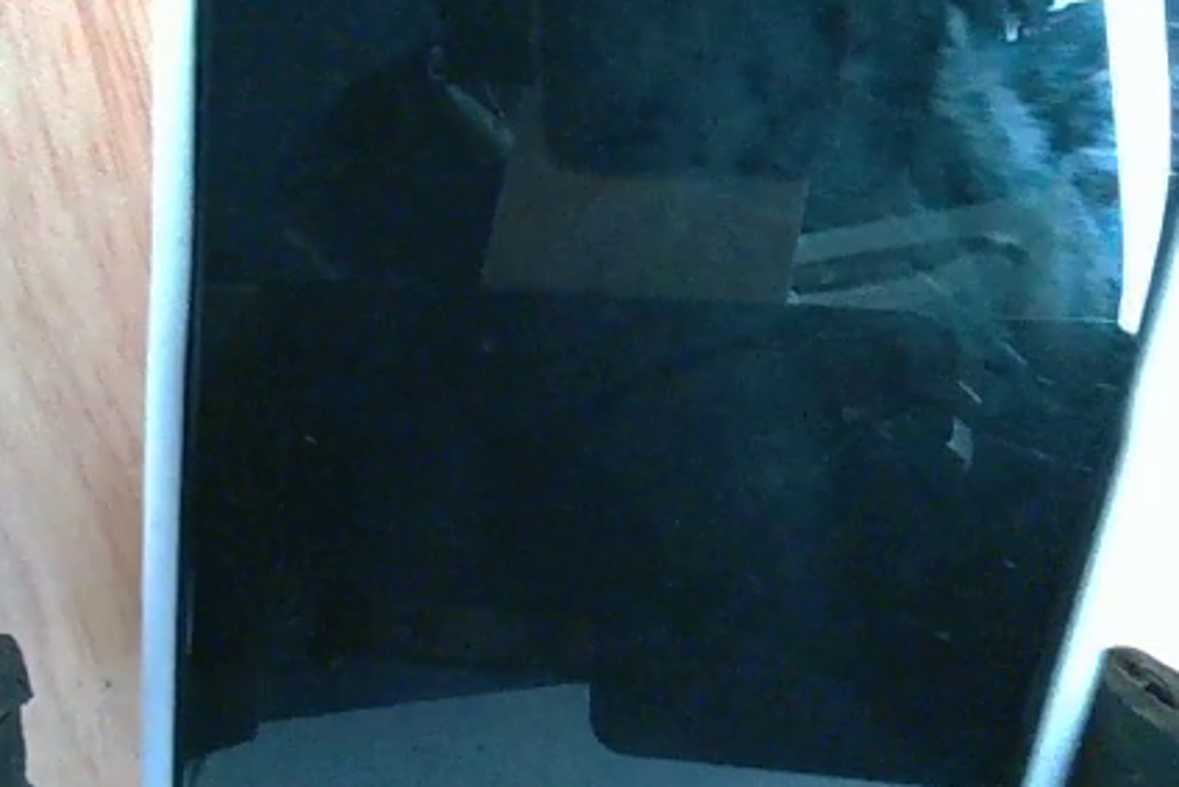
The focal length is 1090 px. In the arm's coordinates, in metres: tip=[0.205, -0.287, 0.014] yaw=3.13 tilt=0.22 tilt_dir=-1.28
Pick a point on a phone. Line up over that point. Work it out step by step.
Phone: pixel (624, 362)
Where the gripper would land: (537, 708)
Offset right in the picture ≈ 0.007 m
Offset up in the picture ≈ 0.033 m
Picture right, in the arm's axes = (cos(yaw), sin(yaw)) = (cos(3.13), sin(3.13)) = (-1.000, 0.012)
Picture up, in the arm's axes = (-sin(yaw), cos(yaw)) = (-0.012, -1.000)
Move = offset right × picture right + offset up × picture up = 0.007 × (-1.000, 0.012) + 0.033 × (-0.012, -1.000) = (-0.007, -0.033) m
Target = tip + move = (0.205, -0.287) + (-0.007, -0.033) = (0.198, -0.320) m
Distance to move = √((-0.007)² + (-0.033)²) = 0.034 m
Lined up already (within 0.02 m)? 0.034 ≥ 0.02, so no
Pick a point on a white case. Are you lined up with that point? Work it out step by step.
White case: pixel (171, 362)
Where the gripper would land: (537, 708)
Offset right in the picture ≈ -0.031 m
Offset up in the picture ≈ 0.031 m
Picture right, in the arm's axes = (cos(yaw), sin(yaw)) = (cos(3.13), sin(3.13)) = (-1.000, 0.012)
Picture up, in the arm's axes = (-sin(yaw), cos(yaw)) = (-0.012, -1.000)
Move = offset right × picture right + offset up × picture up = -0.031 × (-1.000, 0.012) + 0.031 × (-0.012, -1.000) = (0.031, -0.031) m
Target = tip + move = (0.205, -0.287) + (0.031, -0.031) = (0.236, -0.318) m
Distance to move = √(0.031² + (-0.031)²) = 0.044 m
Lined up (within 0.02 m)? 0.044 ≥ 0.02, so no
